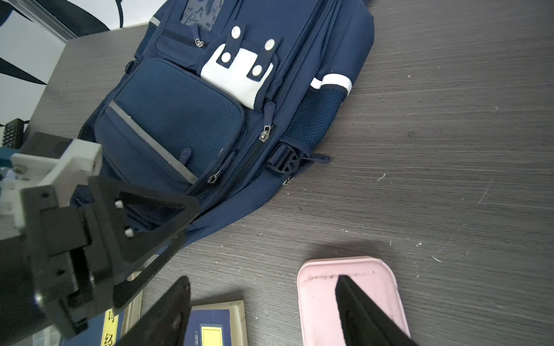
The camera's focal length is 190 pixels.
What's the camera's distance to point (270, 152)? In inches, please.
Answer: 8.9 in
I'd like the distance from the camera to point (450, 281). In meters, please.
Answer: 0.182 m
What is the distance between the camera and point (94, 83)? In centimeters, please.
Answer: 45.3 cm
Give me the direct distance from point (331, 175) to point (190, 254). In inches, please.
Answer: 8.3 in
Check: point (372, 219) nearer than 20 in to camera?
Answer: yes
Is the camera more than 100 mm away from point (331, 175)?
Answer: yes
